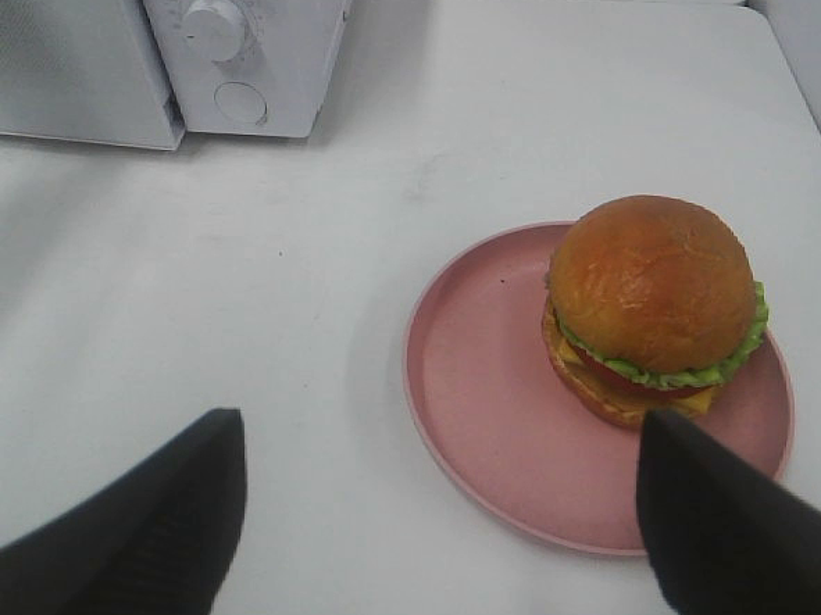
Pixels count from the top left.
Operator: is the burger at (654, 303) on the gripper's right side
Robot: Yep.
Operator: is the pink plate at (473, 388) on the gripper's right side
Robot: Yep.
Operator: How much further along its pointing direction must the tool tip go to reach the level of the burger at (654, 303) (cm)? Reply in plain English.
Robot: Only counting the approach direction, the burger at (654, 303) is forward of the fingertip plane by 18.5 centimetres.
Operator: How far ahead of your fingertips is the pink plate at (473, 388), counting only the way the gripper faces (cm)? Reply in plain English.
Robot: Ignoring sideways offset, the pink plate at (473, 388) is ahead of the fingertips along the approach axis by 24.4 centimetres.
